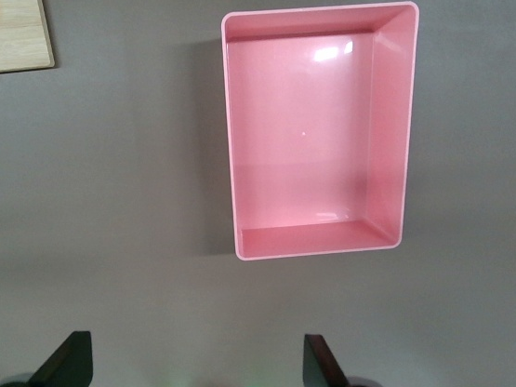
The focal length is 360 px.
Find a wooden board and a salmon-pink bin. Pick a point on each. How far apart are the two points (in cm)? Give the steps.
Wooden board: at (16, 43), depth ≈ 50.1 cm
Salmon-pink bin: at (318, 78), depth ≈ 54.5 cm
Difference in the image plane ≈ 43.7 cm
Depth difference = 54.5 − 50.1 = 4.4 cm
Total distance = √(difference in the image plane² + depth difference²) = √(43.7² + 4.4²) = 43.9 cm
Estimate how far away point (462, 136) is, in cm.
58.1
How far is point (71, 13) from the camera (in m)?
0.51
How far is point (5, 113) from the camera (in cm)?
53.9
